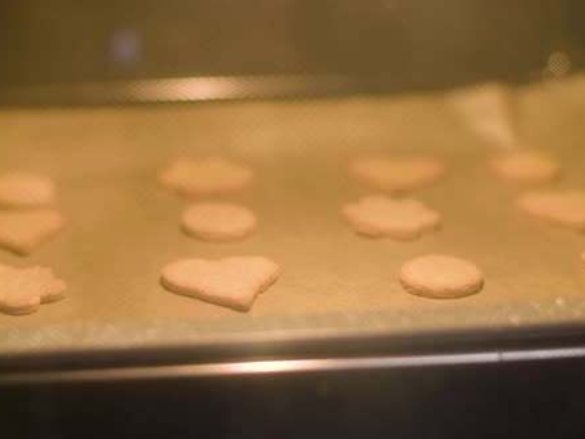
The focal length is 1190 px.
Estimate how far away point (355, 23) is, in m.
0.787
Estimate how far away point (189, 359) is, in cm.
54.1
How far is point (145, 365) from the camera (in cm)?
54.0
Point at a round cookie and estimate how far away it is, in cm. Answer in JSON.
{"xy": [440, 277], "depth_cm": 62.0}
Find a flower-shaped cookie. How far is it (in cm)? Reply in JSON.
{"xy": [9, 289], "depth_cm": 60.1}
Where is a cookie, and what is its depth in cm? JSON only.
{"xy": [221, 280], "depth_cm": 61.5}
